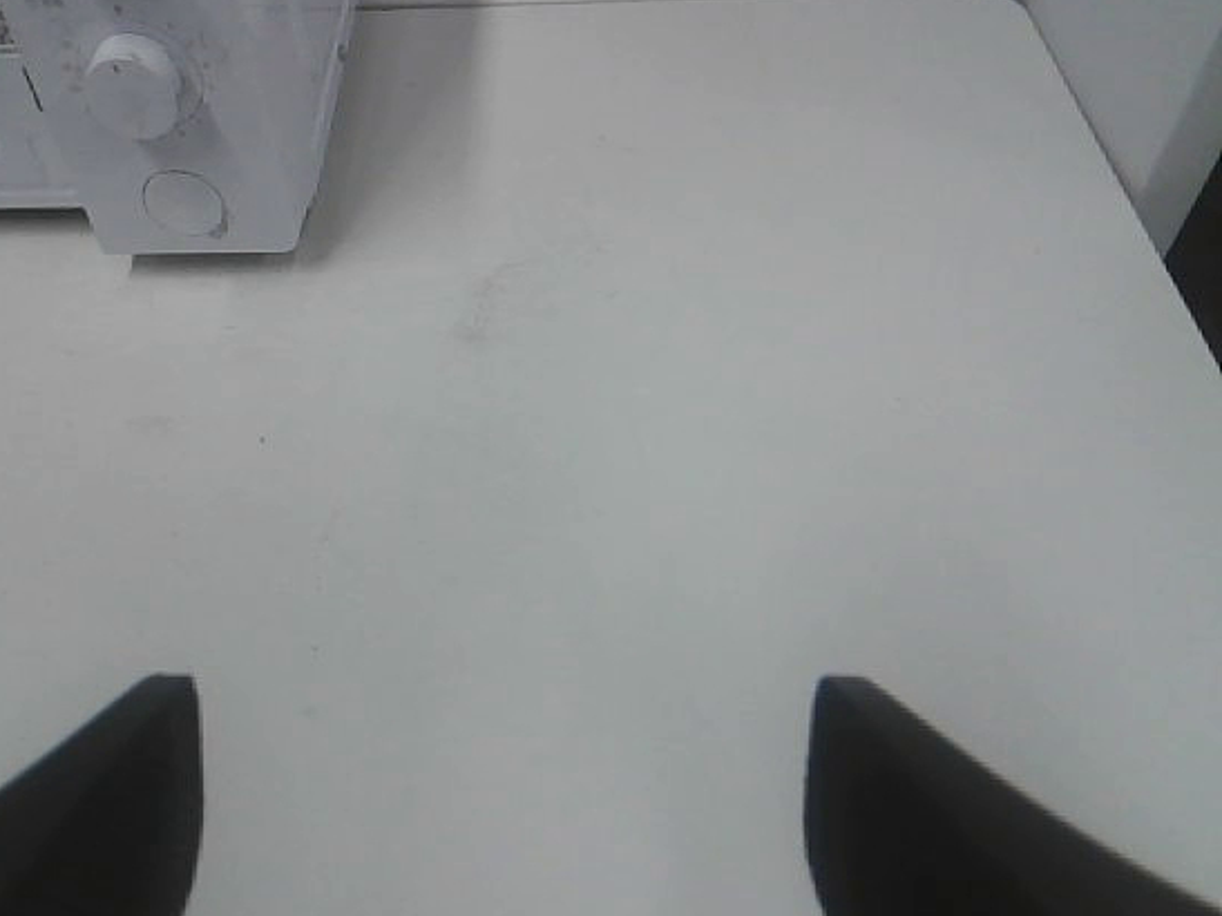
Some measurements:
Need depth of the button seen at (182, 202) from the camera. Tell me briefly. Roughly 49.5cm from the viewpoint.
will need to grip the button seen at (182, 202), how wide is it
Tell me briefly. Around 3.5cm across.
